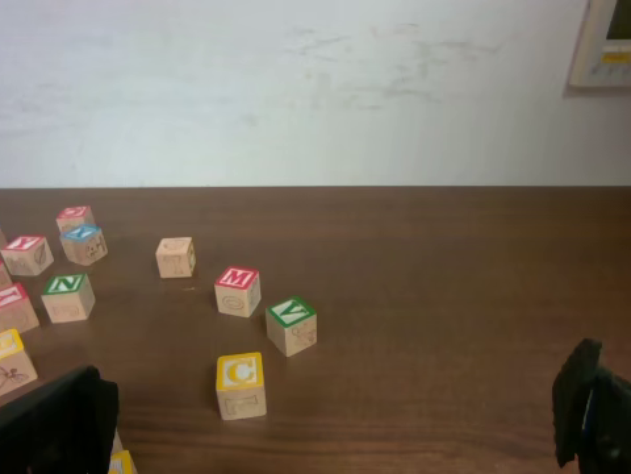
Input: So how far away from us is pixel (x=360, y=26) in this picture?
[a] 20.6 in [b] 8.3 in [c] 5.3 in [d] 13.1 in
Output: a
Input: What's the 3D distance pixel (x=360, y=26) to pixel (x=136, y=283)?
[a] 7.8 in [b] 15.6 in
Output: b
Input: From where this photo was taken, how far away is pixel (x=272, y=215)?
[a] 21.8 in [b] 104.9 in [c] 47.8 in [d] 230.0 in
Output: a
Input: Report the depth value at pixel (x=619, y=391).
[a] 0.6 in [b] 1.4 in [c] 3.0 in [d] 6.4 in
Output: c
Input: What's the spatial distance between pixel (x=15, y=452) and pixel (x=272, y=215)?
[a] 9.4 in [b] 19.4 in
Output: b
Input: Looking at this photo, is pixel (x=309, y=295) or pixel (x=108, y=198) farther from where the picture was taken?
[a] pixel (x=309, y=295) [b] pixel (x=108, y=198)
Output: b
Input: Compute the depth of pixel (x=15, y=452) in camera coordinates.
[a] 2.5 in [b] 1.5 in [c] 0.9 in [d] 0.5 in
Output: a
